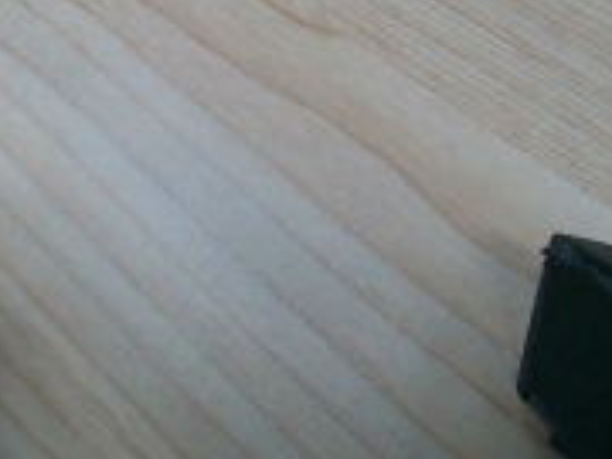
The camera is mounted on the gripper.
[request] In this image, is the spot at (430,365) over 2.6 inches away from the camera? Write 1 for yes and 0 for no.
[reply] 1
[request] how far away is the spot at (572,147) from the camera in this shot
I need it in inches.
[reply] 5.2 inches
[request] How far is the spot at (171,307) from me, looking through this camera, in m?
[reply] 0.107 metres
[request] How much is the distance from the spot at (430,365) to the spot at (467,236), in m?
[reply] 0.022 metres
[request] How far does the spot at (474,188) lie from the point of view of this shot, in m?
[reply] 0.126 metres
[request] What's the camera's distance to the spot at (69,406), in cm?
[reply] 9.7 centimetres
